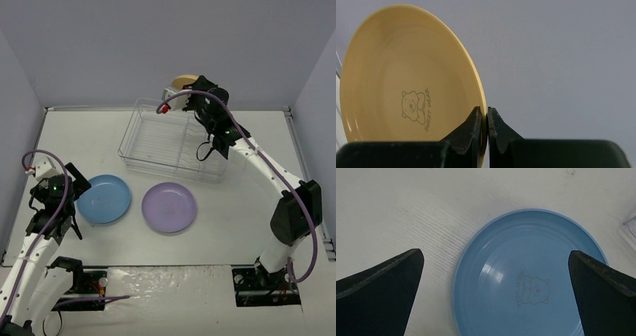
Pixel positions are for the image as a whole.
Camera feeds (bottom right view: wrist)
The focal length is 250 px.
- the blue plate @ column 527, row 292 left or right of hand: right
